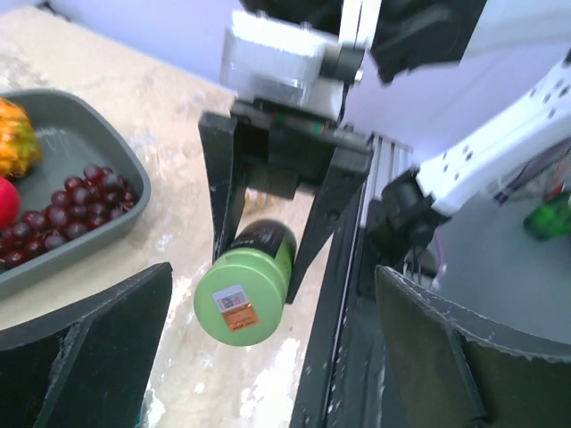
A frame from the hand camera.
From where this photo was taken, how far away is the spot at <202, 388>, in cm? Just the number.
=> 38
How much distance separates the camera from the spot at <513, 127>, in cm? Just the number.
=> 37
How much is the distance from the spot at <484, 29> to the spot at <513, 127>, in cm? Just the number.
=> 17
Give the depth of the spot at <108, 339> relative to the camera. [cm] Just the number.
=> 9
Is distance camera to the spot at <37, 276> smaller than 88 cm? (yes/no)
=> Yes
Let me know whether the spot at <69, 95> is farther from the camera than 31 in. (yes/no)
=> No
